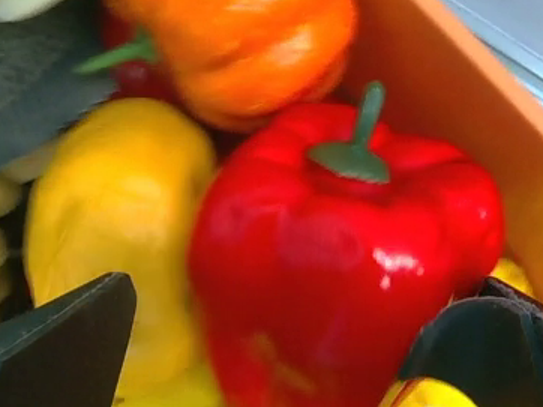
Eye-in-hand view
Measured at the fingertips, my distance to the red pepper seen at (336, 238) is 1 in.
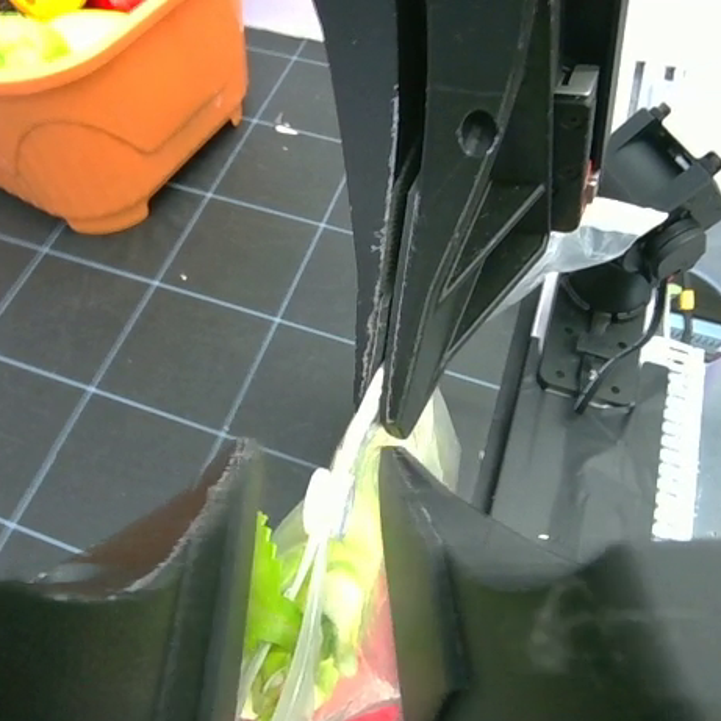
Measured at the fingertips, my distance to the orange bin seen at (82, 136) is 15 in.
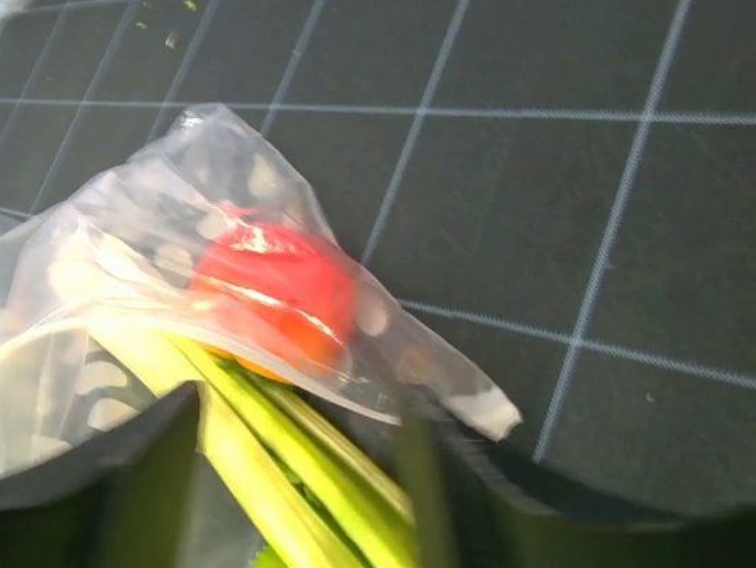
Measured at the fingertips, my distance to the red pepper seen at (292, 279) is 4 in.
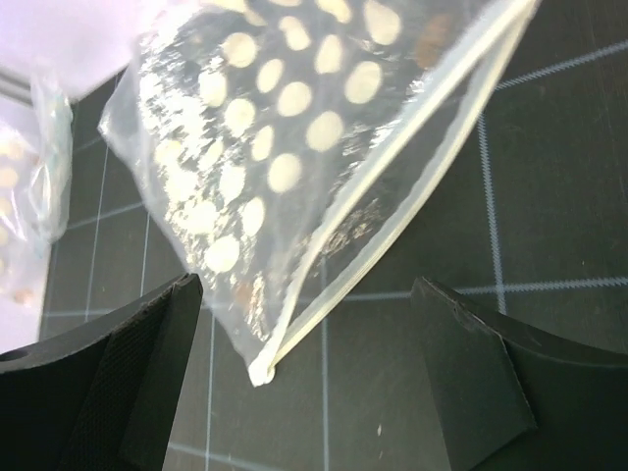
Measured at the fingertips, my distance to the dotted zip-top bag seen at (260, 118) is 8 in.
